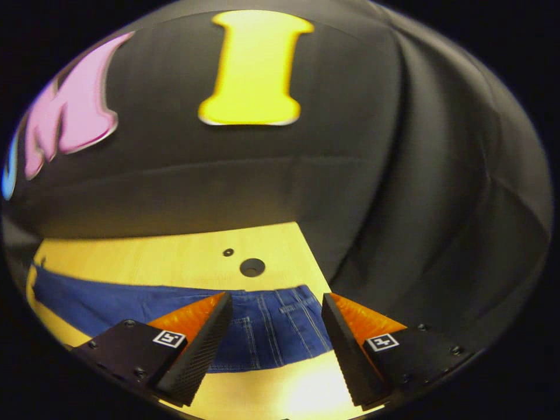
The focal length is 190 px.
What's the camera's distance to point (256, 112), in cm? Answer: 24.1
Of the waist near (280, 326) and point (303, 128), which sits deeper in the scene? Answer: point (303, 128)
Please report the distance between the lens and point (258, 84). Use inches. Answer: 8.2
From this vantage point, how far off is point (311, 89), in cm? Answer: 23.6
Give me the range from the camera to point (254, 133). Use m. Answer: 0.266
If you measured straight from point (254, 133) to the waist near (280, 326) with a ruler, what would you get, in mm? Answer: 345
